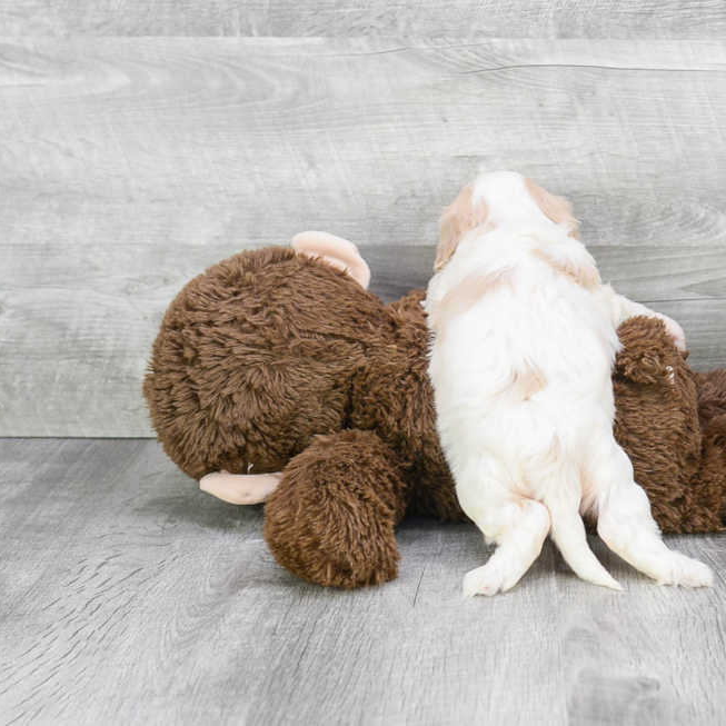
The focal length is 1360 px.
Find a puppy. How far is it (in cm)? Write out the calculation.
Position in the image: (535, 388)
Endpoints: (481, 175), (585, 578)
Size in pixels = √((585 - 481)² + (578 - 175)²) = 416 px
Physical size ≈ 28.8 cm
Distance from the camera = focal length · physical size / size in pixels = 1360 · 28.8 / 416 = 94.2 cm
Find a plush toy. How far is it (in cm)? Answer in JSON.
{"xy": [384, 454], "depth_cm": 99.6}
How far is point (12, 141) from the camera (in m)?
1.16
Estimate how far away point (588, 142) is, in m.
1.15
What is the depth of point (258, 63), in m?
1.14
